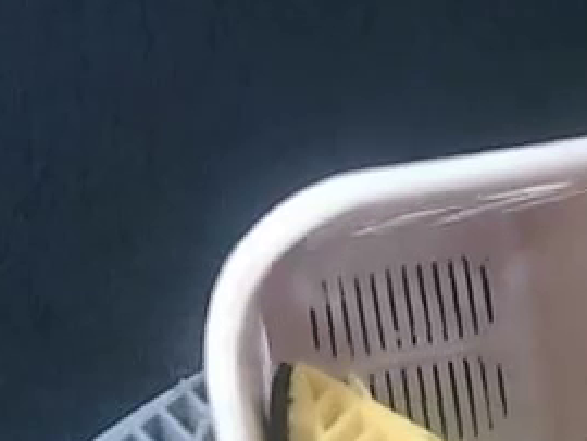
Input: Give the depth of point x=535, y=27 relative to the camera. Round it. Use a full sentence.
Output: The depth of point x=535, y=27 is 32 cm.
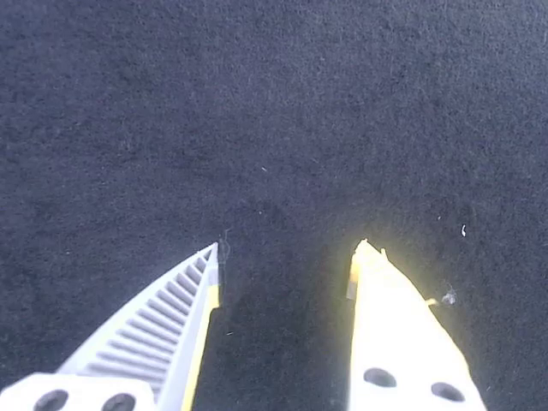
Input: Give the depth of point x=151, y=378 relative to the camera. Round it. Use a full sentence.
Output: The depth of point x=151, y=378 is 8 cm.
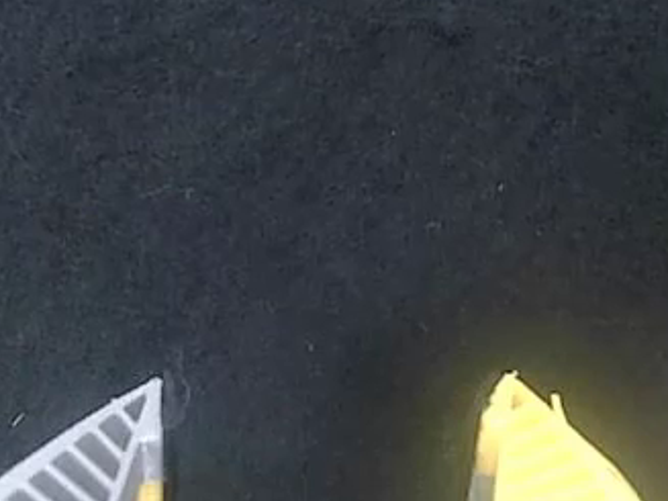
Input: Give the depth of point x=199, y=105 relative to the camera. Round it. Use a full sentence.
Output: The depth of point x=199, y=105 is 18 cm.
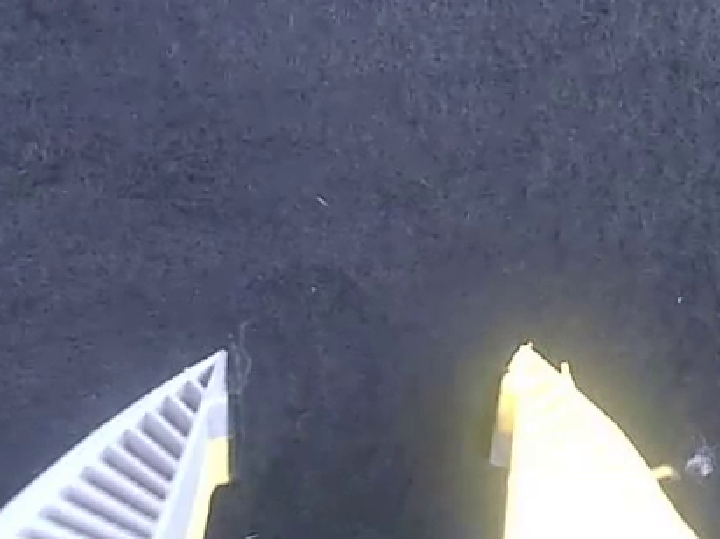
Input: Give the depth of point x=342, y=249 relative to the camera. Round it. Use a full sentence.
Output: The depth of point x=342, y=249 is 17 cm.
